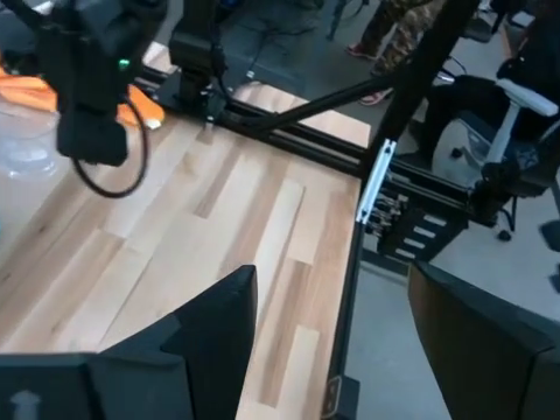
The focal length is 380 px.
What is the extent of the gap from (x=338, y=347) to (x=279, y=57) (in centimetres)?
204.8

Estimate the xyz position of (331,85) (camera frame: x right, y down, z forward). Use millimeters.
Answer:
(306, -728, 2210)

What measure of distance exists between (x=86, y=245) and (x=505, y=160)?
2.261ft

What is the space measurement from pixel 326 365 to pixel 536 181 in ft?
1.554

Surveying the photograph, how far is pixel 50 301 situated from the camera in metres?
0.460

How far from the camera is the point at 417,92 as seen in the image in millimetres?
576

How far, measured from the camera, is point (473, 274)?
1771mm

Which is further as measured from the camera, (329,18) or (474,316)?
(329,18)

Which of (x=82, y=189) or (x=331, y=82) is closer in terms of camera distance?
(x=82, y=189)

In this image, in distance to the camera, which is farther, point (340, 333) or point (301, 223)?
point (301, 223)

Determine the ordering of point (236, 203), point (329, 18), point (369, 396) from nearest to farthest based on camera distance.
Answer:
point (236, 203)
point (369, 396)
point (329, 18)

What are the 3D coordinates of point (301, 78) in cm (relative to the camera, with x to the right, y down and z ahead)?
(12.5, -75.1, 216.5)

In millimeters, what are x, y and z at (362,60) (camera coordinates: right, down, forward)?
(553, -1005, 2516)

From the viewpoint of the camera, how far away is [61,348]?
43.1cm

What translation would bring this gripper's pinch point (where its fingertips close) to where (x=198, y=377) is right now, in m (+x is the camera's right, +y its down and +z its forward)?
(-0.028, 0.008, -0.046)

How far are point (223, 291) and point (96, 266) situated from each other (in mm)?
476

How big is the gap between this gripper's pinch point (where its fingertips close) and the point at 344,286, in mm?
482

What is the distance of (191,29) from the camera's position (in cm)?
60.5

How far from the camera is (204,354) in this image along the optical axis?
0.213 feet

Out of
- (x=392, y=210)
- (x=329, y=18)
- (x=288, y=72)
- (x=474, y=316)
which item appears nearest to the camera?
(x=474, y=316)

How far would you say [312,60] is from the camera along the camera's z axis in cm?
233.0

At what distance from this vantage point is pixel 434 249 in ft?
2.653

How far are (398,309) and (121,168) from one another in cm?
128.3

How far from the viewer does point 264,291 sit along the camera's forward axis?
537 mm

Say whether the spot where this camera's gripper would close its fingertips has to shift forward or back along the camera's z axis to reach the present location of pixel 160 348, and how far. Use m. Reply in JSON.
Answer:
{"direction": "back", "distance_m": 0.048}

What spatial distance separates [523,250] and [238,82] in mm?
1877

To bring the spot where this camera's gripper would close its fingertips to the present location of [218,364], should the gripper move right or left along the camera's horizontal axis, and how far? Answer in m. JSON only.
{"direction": "left", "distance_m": 0.027}
